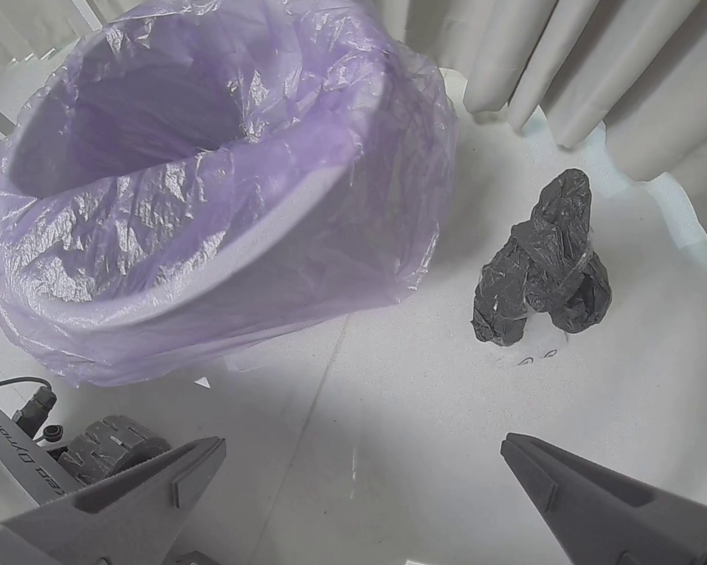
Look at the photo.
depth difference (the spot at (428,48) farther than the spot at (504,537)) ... 3.7 in
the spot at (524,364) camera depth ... 11.9 in
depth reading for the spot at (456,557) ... 9.7 in
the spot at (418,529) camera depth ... 10.2 in
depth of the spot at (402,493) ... 10.7 in
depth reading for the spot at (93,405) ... 11.4 in
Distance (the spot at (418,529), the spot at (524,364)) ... 8.6 in
